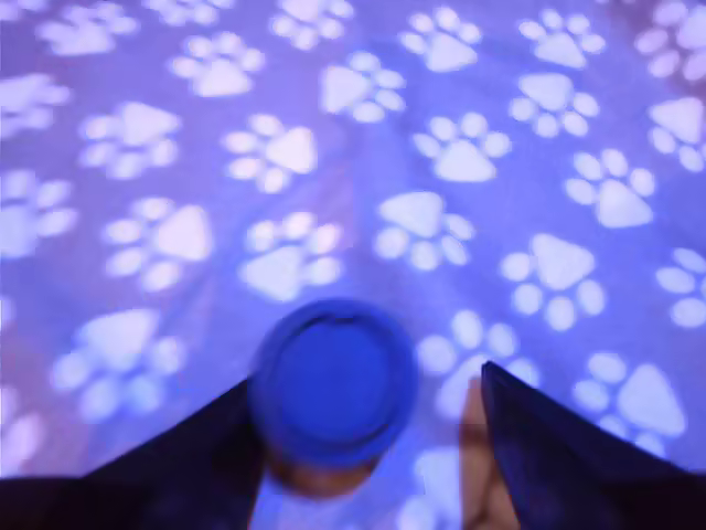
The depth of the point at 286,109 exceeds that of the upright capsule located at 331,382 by 0.079m.
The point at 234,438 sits 0.098m from the camera.
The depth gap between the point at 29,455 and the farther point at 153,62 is 0.058m.
